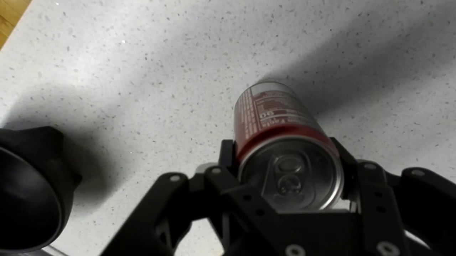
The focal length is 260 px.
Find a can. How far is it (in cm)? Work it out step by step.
Pixel: (287, 155)
Opposite edges: (235, 151), (332, 142)
Size in the image = sqrt((332 - 235)^2 + (151 - 142)^2) = 97 px
Actual size ≈ 4.9 cm
Depth = focal length * actual size / size in the image = 260 * 4.9 / 97 = 13.1 cm
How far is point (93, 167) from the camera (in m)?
0.262
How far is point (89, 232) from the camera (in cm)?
30.3
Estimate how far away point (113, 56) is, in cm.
21.4
